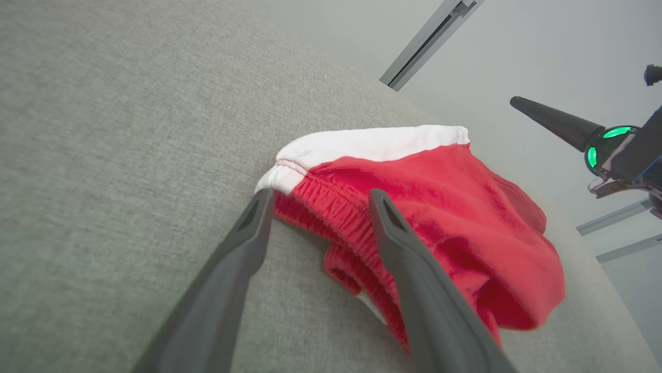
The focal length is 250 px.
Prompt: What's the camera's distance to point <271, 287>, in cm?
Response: 10.8 cm

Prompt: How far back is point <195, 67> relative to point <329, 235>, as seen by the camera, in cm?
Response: 3.0 cm

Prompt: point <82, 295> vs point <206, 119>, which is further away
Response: point <206, 119>

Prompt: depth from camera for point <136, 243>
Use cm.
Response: 9.1 cm

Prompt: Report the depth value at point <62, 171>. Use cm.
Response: 9.0 cm

